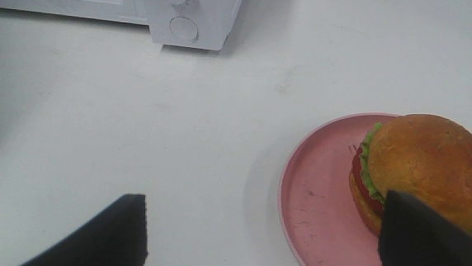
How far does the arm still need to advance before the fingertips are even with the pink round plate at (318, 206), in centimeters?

approximately 23.6 cm

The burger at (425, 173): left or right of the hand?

right

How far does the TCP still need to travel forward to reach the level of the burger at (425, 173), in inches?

approximately 6.8 in

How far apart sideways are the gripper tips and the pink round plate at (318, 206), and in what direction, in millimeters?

right by 57 mm

